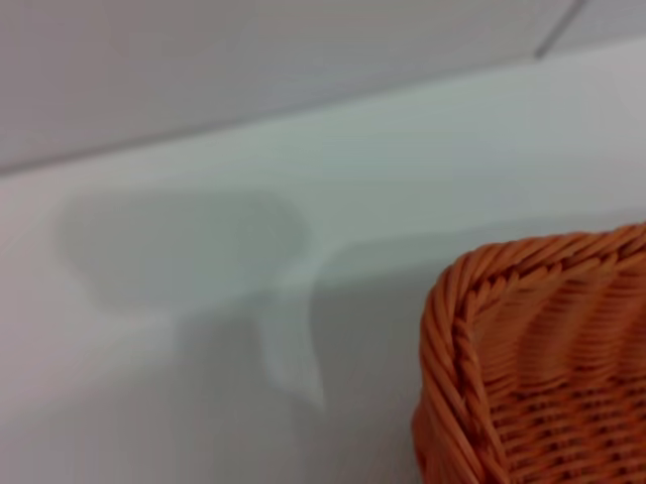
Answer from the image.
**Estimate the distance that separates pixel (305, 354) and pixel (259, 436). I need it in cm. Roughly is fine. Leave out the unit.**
5

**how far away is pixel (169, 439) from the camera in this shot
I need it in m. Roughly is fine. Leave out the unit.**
0.31

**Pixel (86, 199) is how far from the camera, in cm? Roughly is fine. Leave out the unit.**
35

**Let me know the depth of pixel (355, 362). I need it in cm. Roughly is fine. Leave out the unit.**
33

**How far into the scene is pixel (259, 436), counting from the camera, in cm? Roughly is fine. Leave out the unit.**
31

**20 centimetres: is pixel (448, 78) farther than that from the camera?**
Yes

